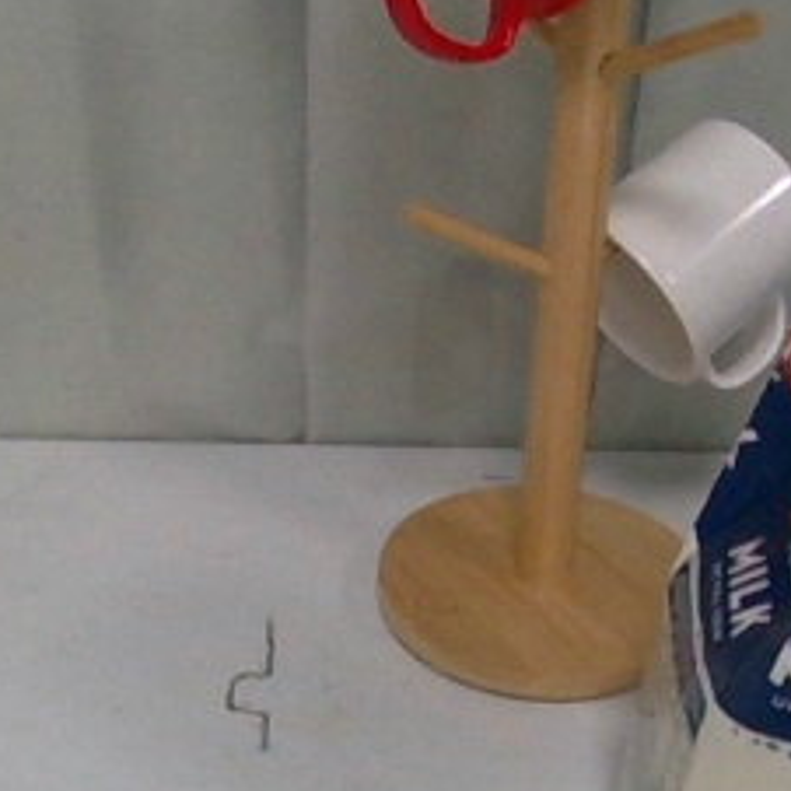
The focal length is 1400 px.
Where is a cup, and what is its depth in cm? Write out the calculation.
Pixel: (712, 225)
Opposite edges: (656, 376), (748, 134)
Size in pixels = sqrt((748 - 656)^2 + (376 - 134)^2) = 259 px
Actual size: about 9.0 cm
Distance from the camera = focal length * actual size / size in pixels = 1400 * 9.0 / 259 = 48.6 cm
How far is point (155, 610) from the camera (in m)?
0.54
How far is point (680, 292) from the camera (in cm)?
46.1
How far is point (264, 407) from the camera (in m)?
0.62
